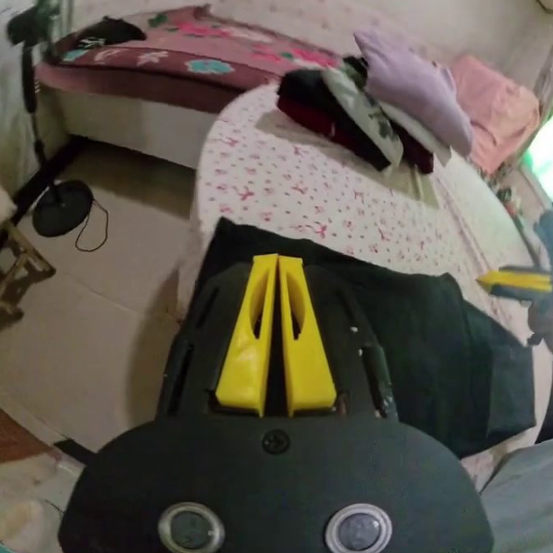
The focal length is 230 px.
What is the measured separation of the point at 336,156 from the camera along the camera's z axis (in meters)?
0.468

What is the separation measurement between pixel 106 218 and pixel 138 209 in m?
0.202

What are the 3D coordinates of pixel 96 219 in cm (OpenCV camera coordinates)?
(-103.5, -30.9, 108.6)

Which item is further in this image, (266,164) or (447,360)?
(266,164)

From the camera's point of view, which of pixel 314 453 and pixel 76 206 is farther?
pixel 76 206

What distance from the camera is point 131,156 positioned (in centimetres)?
132.2

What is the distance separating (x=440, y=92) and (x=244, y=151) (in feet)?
1.537

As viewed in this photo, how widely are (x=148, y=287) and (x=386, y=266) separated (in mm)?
1057

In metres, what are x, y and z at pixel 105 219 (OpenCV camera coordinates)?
(-0.978, -0.309, 1.106)

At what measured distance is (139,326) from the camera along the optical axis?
3.140 feet

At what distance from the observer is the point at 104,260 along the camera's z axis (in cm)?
102.1

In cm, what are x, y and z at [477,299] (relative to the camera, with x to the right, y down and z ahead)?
(45.6, 6.0, 41.7)

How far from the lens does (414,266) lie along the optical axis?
386 mm

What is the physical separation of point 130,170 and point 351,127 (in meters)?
1.470

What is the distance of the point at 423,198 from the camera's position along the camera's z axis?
51.7 centimetres

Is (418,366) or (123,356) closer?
(418,366)

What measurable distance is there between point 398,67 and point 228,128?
405mm

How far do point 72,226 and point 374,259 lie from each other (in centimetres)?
148.3

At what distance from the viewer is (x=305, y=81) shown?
368 mm

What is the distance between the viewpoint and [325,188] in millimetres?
403

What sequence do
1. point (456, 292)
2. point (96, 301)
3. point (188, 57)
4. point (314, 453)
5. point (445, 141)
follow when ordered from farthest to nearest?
1. point (96, 301)
2. point (188, 57)
3. point (445, 141)
4. point (456, 292)
5. point (314, 453)

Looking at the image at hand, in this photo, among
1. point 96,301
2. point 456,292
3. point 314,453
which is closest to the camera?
point 314,453

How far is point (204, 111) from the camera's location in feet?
2.747
